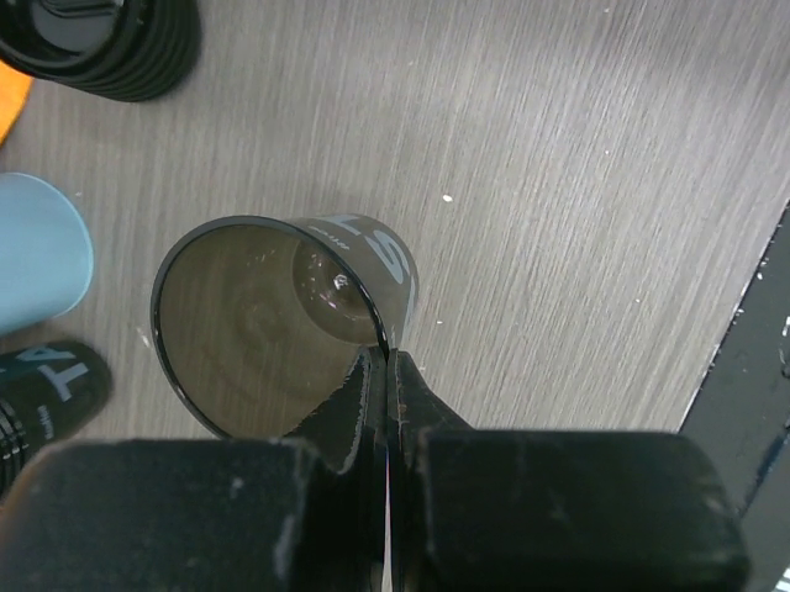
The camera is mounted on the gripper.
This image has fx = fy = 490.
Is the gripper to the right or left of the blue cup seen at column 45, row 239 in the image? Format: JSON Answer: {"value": "right"}
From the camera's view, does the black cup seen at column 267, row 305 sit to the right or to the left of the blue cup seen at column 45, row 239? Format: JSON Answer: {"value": "right"}
